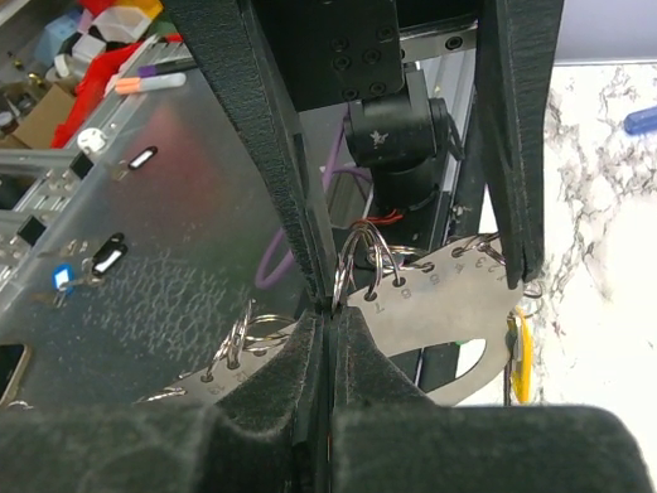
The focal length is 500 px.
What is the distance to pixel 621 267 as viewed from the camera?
41.2 cm

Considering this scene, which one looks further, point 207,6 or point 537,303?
point 537,303

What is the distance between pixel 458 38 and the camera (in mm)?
163

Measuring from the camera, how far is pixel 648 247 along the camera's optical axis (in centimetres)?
41.6

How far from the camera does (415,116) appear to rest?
0.403m

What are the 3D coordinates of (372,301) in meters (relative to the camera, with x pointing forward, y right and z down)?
(0.161, 0.015, 0.018)

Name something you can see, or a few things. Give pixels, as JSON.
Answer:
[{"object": "keyring", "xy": [438, 307]}, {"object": "yellow key", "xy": [522, 356]}]

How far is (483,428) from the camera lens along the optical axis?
3.1 cm

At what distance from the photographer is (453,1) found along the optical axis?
15.2cm

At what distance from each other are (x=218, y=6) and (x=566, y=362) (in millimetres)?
368

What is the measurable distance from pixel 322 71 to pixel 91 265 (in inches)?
20.11

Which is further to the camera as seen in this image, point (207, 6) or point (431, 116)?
point (431, 116)

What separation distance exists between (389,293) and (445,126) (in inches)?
11.22

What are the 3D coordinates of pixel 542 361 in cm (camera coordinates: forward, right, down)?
(38.3, 17.1, 9.2)

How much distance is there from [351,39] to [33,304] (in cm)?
56.0

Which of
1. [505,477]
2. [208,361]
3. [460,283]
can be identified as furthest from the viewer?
[208,361]

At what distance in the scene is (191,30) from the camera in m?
0.118

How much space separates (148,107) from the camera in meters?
0.781
